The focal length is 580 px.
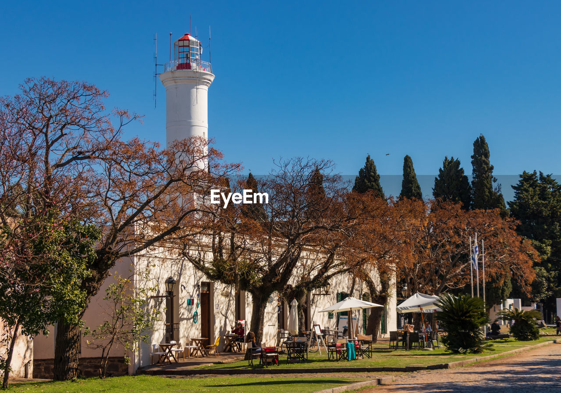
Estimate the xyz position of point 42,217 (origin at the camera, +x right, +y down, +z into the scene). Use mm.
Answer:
(-5685, 497, 13805)

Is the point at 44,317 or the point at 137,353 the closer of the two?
the point at 44,317

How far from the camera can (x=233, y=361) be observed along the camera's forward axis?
20344 mm

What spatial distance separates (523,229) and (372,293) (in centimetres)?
2995

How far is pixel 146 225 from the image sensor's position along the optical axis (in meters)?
17.3

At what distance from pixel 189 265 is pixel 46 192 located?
8570 millimetres

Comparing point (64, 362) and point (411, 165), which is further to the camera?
point (411, 165)

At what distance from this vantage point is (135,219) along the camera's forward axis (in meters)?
16.8

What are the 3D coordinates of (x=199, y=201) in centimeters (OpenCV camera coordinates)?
(-262, 15, 1861)

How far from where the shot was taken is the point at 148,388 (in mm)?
13570

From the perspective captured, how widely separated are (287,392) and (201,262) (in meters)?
10.5

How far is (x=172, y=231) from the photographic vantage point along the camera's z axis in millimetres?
15836

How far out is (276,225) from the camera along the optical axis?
70.1 feet

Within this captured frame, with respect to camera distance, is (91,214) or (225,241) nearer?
(91,214)

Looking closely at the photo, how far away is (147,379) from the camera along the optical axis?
1566cm

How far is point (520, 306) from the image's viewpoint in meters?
57.4

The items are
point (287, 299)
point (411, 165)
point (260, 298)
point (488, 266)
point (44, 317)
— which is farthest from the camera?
point (411, 165)

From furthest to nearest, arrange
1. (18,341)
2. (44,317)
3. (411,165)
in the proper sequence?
1. (411,165)
2. (18,341)
3. (44,317)

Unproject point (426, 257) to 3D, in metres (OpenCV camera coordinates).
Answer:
(9.18, 3.84, 36.31)

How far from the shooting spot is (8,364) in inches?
588

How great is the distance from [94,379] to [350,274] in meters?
20.0

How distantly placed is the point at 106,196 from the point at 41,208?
1735mm

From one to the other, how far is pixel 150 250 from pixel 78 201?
471 cm
